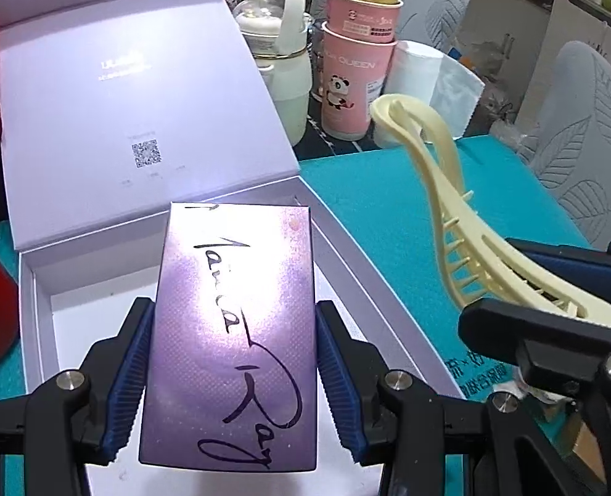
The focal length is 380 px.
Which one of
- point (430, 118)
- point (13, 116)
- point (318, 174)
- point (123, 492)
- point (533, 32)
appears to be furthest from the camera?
point (533, 32)

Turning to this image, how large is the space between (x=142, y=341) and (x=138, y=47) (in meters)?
0.271

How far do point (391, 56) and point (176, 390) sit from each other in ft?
1.306

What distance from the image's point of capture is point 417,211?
366 millimetres

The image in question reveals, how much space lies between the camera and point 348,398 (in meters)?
0.084

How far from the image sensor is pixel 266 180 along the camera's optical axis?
281 mm

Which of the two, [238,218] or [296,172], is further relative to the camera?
[296,172]

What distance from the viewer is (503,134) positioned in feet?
4.863

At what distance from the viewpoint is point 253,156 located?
0.279m

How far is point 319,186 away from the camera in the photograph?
0.365 m

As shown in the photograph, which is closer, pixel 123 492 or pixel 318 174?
pixel 123 492

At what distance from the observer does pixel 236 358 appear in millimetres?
105

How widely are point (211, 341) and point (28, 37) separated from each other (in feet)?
1.042

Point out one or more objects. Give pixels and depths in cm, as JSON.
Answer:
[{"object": "open white box", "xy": [391, 304], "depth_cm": 24.0}, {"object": "teal worktop", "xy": [388, 223], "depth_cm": 35.0}, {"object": "cream hair clip", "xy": [460, 217], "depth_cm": 9.6}, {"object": "purple case", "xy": [235, 337], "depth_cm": 10.8}]

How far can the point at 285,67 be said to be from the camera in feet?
1.078

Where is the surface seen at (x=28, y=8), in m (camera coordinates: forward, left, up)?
(0.218, 0.238, 0.213)

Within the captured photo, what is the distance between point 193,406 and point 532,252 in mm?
110

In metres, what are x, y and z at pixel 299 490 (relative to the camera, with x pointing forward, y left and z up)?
(0.197, -0.004, -0.148)
